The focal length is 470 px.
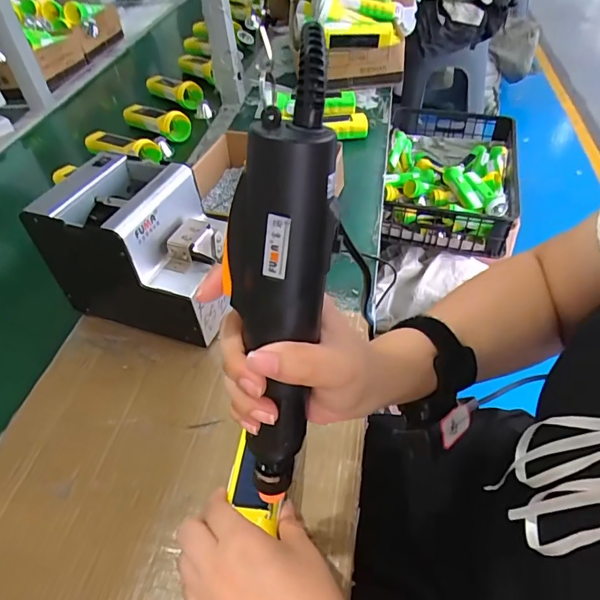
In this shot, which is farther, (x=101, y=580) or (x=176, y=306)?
(x=176, y=306)

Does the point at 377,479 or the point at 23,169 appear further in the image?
the point at 23,169

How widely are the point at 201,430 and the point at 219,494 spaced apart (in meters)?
0.09

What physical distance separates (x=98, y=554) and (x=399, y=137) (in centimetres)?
139.1

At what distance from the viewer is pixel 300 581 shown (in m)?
0.28

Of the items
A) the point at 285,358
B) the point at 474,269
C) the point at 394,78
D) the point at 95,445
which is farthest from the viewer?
the point at 474,269

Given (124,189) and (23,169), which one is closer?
(124,189)

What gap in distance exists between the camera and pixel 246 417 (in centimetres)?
25.7

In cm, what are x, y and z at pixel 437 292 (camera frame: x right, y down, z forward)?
(40.2, -2.1, 137.7)

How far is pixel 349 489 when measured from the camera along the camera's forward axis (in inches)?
15.28

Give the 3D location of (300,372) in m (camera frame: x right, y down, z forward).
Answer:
(0.000, 0.035, 0.225)

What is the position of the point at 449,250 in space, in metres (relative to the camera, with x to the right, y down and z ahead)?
(0.405, -0.133, 1.280)

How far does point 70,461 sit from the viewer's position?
423mm

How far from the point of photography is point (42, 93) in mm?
992

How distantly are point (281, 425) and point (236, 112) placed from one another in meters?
0.78

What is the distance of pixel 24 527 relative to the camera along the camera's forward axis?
383 millimetres

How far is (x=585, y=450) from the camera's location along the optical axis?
0.23m

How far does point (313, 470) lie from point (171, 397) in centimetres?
15.8

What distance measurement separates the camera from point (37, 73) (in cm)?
97.4

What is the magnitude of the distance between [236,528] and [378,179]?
56.4cm

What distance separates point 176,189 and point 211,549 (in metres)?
0.35

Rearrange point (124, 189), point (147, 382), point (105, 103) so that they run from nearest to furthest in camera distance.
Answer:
point (147, 382)
point (124, 189)
point (105, 103)

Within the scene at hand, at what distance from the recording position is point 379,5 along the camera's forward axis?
972mm
